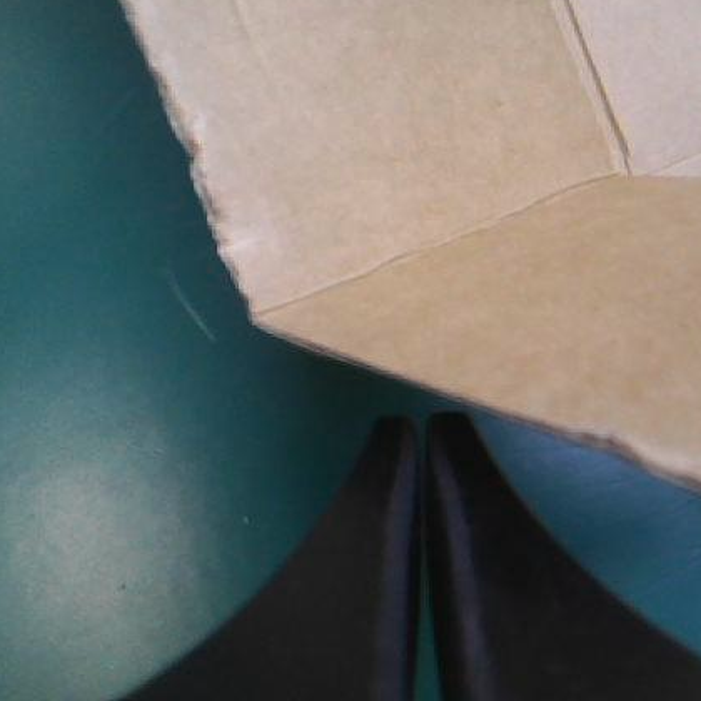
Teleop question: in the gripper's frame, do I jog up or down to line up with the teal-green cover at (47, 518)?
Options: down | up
down
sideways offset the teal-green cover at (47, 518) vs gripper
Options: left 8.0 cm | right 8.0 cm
left 8.0 cm
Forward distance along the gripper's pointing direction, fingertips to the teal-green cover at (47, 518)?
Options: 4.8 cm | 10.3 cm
4.8 cm
